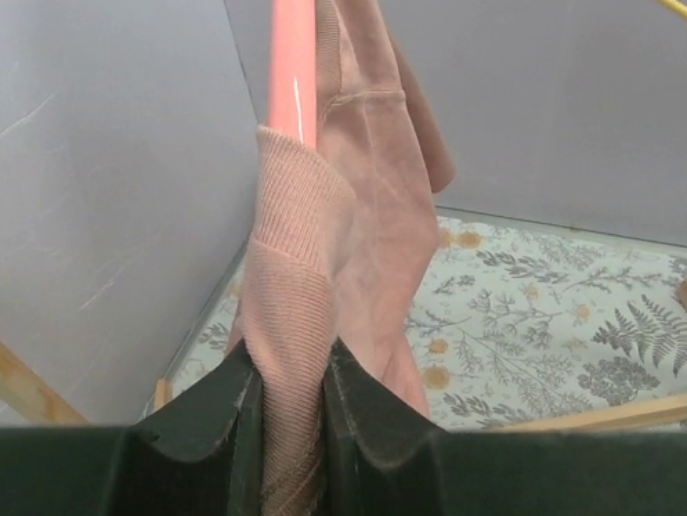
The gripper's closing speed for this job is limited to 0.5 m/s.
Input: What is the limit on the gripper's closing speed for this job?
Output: The gripper's closing speed is limited to 0.5 m/s.
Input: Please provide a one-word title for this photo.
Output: Laundry
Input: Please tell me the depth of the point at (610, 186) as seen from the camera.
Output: 67.0 cm
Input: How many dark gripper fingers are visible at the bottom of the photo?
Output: Two dark gripper fingers are visible at the bottom of the photo.
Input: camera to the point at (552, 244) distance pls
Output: 69.7 cm
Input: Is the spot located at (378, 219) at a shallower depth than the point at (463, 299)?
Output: yes
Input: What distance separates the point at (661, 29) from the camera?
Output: 52.9 cm
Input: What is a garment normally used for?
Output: A garment is normally worn to cover the body.
